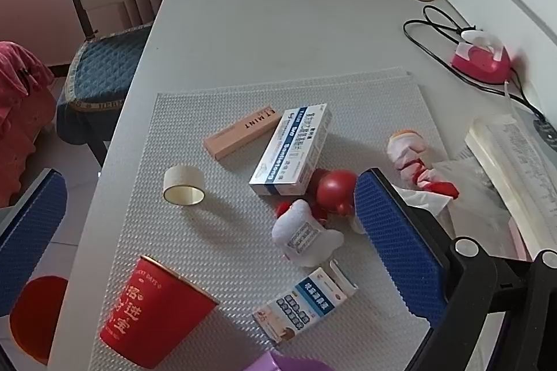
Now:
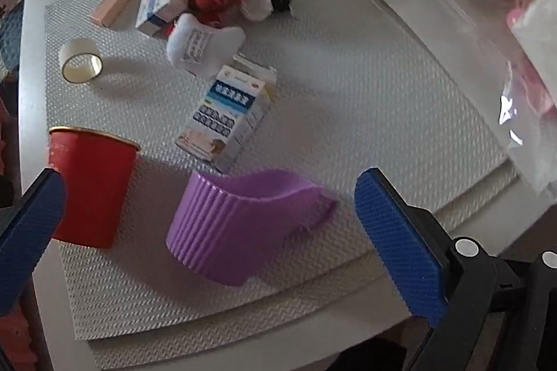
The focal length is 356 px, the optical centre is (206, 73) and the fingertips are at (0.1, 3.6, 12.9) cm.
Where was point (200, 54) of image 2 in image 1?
[304, 248]
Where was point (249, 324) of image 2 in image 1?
out of view
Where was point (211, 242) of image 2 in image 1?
out of view
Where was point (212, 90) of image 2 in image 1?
[301, 285]
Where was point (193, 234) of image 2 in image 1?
out of view
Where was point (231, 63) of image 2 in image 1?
[326, 267]
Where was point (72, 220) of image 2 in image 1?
[128, 337]
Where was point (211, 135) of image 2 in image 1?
[286, 323]
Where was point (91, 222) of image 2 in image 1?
[145, 346]
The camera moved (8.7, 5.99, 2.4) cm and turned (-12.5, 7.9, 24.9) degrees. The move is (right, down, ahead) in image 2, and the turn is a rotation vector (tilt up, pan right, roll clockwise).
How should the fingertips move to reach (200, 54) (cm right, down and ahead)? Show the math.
In image 1: (304, 248)
Lens distortion: too large to triangulate
Estimated depth ~ 26.7 cm
Right of the camera = (x - centre x) * depth / focal length = (200 - 206) * 26.7 / 356 = -0.4 cm
Down from the camera = (y - centre y) * depth / focal length = (54 - 73) * 26.7 / 356 = -1.4 cm
From the fingertips = (right, down, depth) - fingertips = (-0.4, -1.4, 26.7) - (0.1, 3.6, 12.9) = (-0.5, -5.0, 13.8) cm
Between the fingers? no
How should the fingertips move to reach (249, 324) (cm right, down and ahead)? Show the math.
In image 1: out of view, so can't triangulate
Estimated depth ~ 18.1 cm
Right of the camera ~ 2.7 cm
Down from the camera ~ 15.7 cm
From the fingertips = (right, down, depth) - fingertips = (2.7, 15.7, 18.1) - (0.1, 3.6, 12.9) = (2.6, 12.1, 5.2) cm
Between the fingers? no
